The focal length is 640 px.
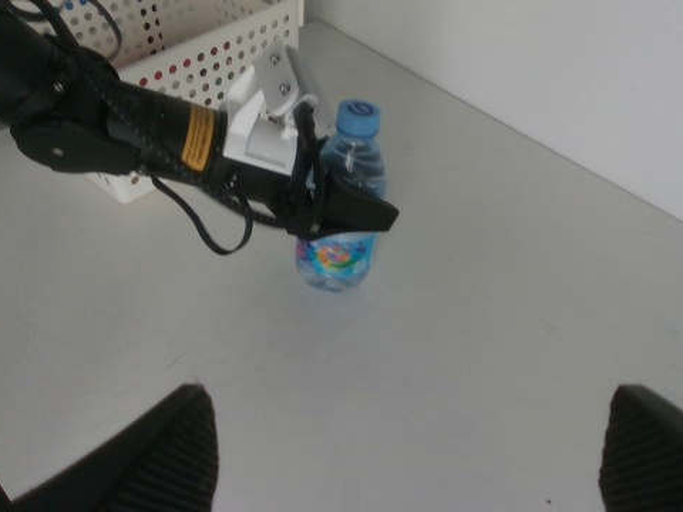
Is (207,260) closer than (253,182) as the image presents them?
No

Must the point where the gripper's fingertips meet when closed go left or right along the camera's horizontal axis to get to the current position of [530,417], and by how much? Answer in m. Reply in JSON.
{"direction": "right", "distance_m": 0.131}

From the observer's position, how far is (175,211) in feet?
2.093

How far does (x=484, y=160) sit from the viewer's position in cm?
70.7

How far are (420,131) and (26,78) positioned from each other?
18.72 inches

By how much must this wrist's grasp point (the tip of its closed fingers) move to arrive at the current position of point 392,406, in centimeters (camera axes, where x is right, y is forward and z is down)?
(2.6, 37.0, 8.2)

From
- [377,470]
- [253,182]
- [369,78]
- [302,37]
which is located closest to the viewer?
[253,182]

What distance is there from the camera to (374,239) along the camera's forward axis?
50.5 centimetres

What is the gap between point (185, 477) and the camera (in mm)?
103

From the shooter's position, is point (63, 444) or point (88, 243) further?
point (88, 243)

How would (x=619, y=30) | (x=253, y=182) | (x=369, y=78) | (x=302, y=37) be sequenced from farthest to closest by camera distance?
(x=302, y=37) → (x=369, y=78) → (x=619, y=30) → (x=253, y=182)

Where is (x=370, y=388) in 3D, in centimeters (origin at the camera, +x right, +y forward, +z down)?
(2.3, 49.9, 10.4)

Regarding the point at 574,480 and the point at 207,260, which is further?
the point at 207,260

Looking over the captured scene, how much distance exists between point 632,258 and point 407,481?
1.049 feet

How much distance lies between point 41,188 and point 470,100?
1.575 feet

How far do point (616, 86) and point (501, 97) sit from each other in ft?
0.468

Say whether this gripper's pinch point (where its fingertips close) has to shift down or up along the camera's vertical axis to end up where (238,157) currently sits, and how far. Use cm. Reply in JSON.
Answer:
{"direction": "up", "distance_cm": 9.5}

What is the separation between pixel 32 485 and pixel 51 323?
142mm

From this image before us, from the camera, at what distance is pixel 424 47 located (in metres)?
0.779

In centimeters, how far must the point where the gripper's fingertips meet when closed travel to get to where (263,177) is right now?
32.4

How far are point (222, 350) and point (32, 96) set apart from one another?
244mm

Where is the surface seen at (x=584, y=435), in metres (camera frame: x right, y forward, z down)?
(0.181, 0.474, 0.135)

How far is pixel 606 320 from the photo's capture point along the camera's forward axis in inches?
21.65

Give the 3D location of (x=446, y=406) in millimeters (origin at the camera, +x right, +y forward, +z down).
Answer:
(80, 490, 115)

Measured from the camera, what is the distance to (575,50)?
627 mm

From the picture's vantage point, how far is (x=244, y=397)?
0.492 metres

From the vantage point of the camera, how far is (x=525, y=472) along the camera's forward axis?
17.87 inches
